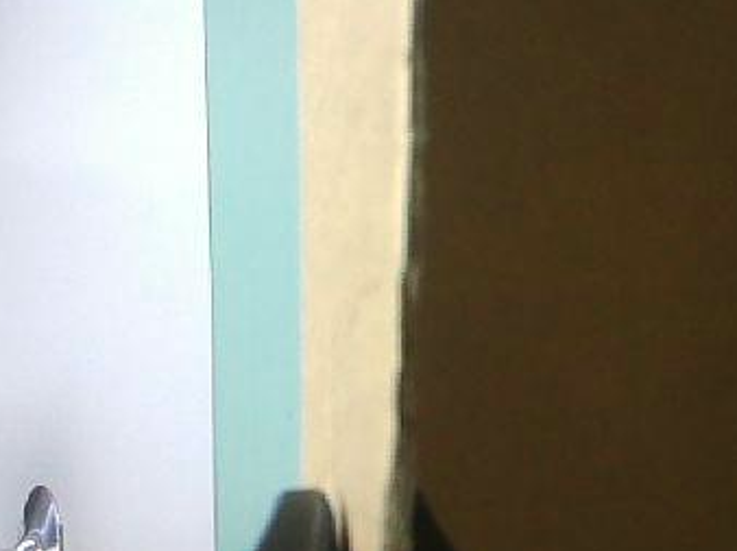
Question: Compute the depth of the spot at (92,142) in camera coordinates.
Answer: Roughly 3.356 metres.

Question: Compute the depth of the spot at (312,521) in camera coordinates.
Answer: Roughly 0.106 metres.

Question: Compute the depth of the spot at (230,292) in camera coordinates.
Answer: Roughly 0.674 metres.

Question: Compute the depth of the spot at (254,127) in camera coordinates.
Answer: Roughly 0.669 metres.

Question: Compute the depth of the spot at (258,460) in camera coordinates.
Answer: Roughly 0.612 metres.

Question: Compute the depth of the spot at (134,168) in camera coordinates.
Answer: Roughly 3.085 metres.

